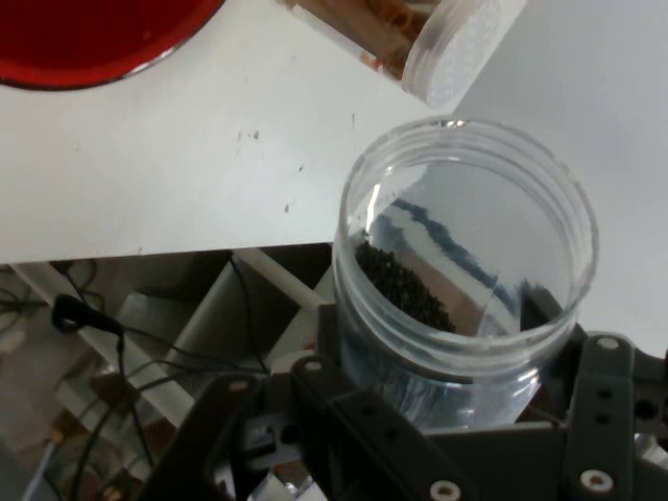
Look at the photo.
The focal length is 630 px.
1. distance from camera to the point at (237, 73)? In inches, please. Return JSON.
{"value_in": 15.7}
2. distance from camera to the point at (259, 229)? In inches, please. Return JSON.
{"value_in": 22.3}
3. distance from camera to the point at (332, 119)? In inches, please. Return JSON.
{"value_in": 21.4}
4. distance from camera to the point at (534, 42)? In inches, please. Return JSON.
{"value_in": 38.4}
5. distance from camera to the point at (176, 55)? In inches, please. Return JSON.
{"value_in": 13.7}
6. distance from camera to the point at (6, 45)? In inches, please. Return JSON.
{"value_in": 8.0}
